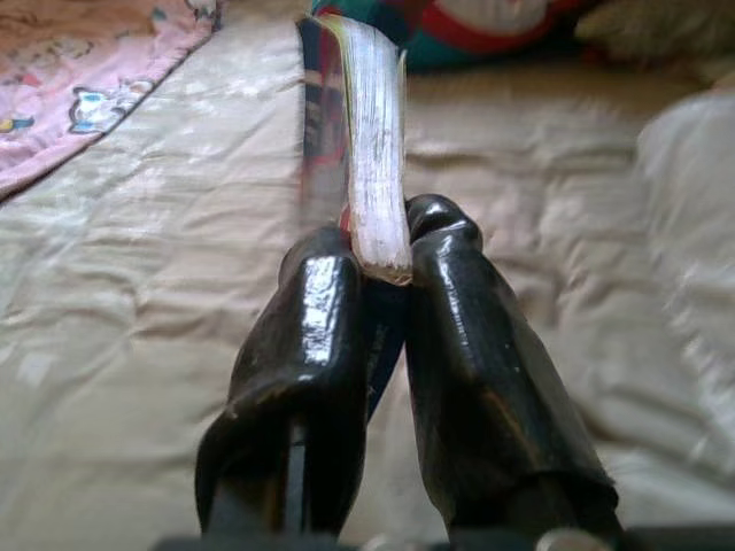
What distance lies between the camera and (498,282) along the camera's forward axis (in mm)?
71

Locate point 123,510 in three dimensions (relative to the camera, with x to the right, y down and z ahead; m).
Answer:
(-0.162, 0.159, 0.306)

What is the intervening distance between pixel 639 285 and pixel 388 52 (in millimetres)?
404

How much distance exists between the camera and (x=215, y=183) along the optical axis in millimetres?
609

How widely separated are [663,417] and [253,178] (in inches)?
20.32

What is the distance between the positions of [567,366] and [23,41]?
4.197ft

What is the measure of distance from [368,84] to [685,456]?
33.0 cm

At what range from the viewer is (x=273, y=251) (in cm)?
49.8

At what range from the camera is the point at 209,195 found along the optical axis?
0.587 m

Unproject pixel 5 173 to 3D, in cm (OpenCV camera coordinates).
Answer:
(-49.0, -13.7, 62.3)

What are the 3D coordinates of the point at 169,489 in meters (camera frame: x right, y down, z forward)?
(-0.134, 0.149, 0.315)

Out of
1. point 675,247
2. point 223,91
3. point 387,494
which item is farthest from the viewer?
point 223,91

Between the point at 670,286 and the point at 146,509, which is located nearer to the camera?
the point at 146,509

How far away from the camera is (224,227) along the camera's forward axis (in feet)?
1.757

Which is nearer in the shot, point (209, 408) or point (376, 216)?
point (376, 216)

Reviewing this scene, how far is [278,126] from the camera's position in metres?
0.712

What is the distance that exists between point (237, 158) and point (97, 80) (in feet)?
1.400

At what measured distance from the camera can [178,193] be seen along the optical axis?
0.595m

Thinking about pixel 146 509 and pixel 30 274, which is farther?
pixel 30 274

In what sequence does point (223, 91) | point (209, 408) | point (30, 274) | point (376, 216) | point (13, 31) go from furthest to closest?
1. point (13, 31)
2. point (223, 91)
3. point (30, 274)
4. point (209, 408)
5. point (376, 216)

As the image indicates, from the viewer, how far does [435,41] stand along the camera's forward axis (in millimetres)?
753

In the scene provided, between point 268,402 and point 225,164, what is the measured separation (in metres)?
0.626

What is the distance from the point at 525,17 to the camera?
28.49 inches
